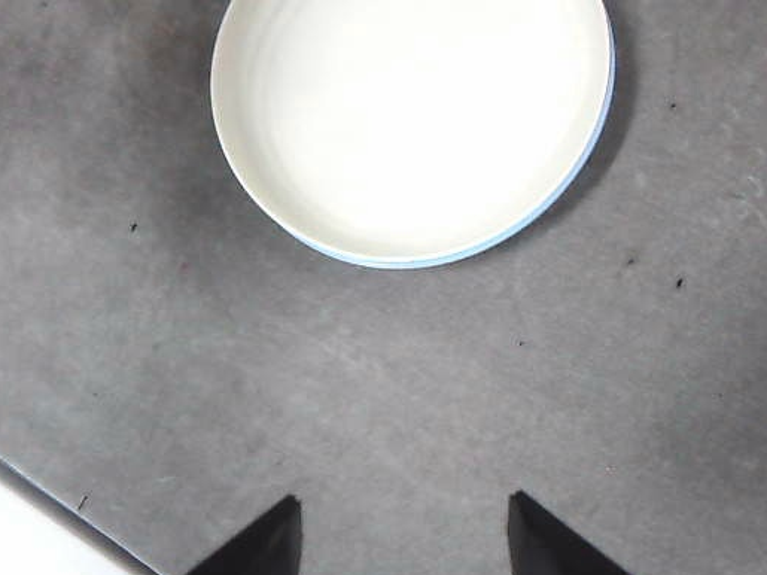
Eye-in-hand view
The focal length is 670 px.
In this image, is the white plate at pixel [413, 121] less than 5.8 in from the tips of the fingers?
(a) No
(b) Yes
a

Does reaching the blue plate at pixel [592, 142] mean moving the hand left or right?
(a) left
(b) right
b

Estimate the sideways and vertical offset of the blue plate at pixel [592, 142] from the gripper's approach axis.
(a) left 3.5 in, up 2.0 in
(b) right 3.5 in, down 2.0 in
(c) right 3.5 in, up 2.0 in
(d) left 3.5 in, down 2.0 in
c

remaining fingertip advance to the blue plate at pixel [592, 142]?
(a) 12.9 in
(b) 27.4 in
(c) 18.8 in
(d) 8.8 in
d

